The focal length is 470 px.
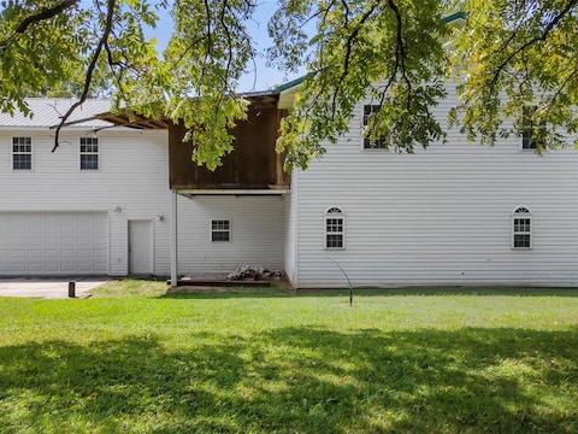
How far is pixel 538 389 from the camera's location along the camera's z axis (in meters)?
4.04

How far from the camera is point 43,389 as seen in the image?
3919 mm

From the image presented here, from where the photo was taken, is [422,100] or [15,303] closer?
[422,100]

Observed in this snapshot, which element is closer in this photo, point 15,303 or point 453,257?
point 15,303

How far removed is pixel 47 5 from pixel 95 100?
13974 millimetres

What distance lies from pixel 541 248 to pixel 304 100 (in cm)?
963

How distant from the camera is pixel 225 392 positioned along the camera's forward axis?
393cm

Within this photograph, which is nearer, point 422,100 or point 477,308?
point 422,100

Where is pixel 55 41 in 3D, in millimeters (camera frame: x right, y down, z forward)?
(-3121, -2347, 6186)

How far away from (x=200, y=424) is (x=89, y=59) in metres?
5.84

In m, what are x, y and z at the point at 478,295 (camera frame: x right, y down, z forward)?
(4.61, 1.92, 11.39)

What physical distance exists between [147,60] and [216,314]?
4.46m

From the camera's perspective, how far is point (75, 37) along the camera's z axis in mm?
6779

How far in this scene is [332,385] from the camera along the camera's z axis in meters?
4.14

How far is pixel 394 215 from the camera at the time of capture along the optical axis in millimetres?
13079

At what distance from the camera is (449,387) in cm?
407

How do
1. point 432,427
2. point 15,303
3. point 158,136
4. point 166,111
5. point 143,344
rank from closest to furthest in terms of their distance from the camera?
point 432,427 → point 143,344 → point 166,111 → point 15,303 → point 158,136

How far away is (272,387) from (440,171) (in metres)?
10.4

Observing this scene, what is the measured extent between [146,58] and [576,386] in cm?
703

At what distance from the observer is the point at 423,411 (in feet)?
11.8

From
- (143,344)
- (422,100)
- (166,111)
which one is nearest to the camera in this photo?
(143,344)

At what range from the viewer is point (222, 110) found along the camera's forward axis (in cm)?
760

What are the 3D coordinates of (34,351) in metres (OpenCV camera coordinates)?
(-2.79, 1.47, 5.06)
